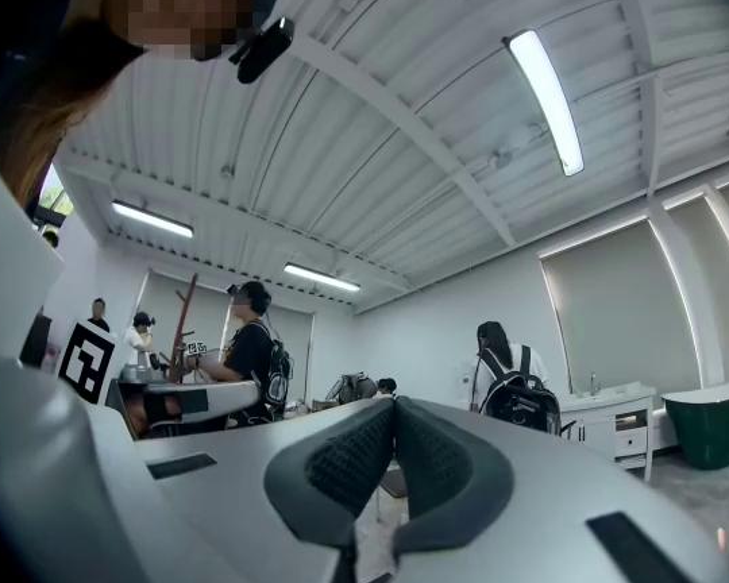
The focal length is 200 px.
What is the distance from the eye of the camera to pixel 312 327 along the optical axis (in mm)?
4966

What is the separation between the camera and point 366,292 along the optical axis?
4.78 m

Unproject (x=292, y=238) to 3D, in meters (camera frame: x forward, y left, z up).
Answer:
(2.870, 1.049, 0.763)

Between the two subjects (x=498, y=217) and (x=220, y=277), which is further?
(x=220, y=277)

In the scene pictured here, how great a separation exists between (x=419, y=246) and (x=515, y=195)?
5.049ft

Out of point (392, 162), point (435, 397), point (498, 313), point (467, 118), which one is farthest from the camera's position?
point (435, 397)

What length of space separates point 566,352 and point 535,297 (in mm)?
840

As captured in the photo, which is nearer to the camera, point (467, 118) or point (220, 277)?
point (467, 118)

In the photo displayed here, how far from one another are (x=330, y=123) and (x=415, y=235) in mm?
1815

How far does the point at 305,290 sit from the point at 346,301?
111.9 cm

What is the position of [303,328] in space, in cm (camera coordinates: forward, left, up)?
(498.9, 152.7, -91.1)

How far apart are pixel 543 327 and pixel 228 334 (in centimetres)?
558.7

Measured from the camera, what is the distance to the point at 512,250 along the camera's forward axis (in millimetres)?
2604

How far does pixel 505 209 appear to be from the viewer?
212.9 centimetres

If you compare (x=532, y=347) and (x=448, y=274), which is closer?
(x=532, y=347)

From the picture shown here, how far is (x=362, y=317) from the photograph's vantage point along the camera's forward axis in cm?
534.2

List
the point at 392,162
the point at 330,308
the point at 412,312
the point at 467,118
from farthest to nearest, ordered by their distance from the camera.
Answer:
the point at 330,308, the point at 412,312, the point at 392,162, the point at 467,118

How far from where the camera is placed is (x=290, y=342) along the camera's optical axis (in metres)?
4.75

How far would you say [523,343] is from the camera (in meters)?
2.17

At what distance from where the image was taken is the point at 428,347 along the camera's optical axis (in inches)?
135.75

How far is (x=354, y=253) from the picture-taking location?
325.8cm

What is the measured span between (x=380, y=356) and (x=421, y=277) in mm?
1993

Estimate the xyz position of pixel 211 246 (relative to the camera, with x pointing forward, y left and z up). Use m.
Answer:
(3.268, 2.765, 0.799)
